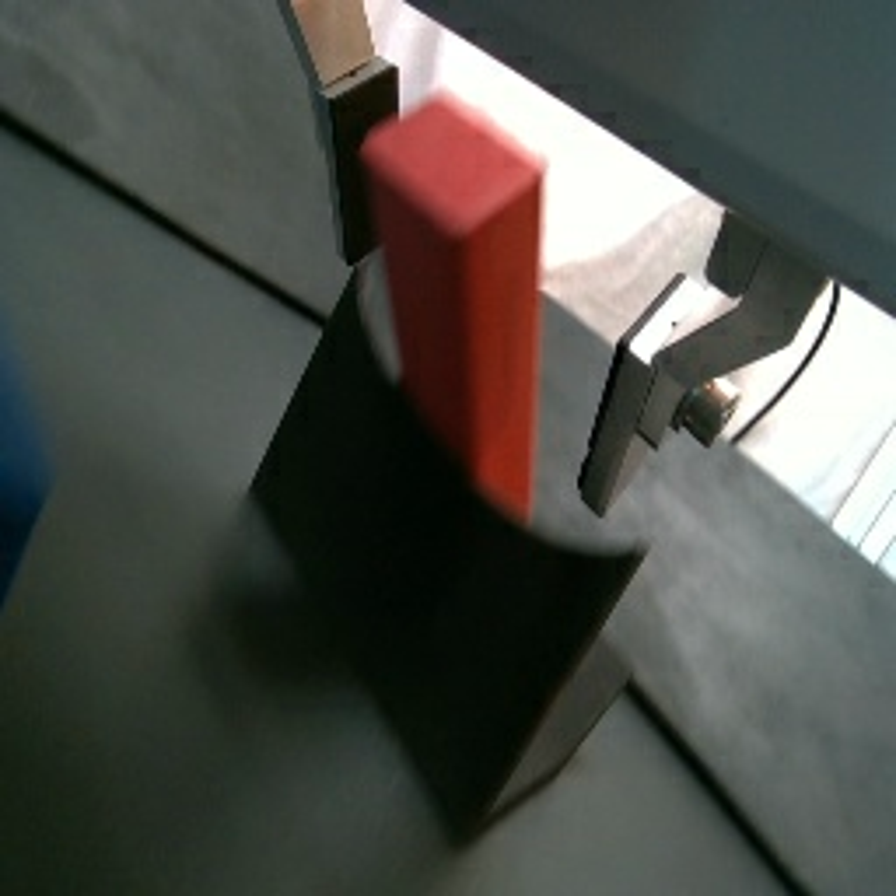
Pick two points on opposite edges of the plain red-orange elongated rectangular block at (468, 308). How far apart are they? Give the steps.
Real size ≈ 3.9 cm
Opposite edges: (396, 322), (537, 296)
Apparent size = sqrt((537 - 396)^2 + (322 - 296)^2) = 143 px
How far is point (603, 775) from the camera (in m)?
0.228
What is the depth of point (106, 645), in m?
0.112
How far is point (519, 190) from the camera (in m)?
0.117
